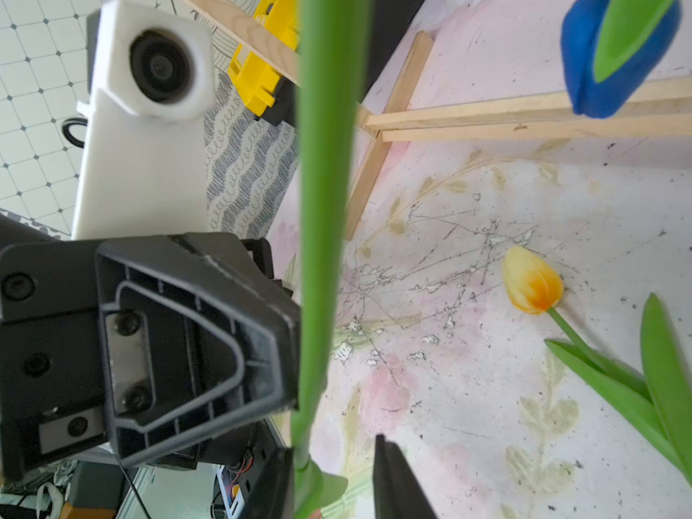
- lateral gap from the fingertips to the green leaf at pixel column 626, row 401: 158 millimetres to the right.
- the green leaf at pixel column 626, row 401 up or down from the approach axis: Down.
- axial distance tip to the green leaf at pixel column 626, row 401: 83 millimetres.
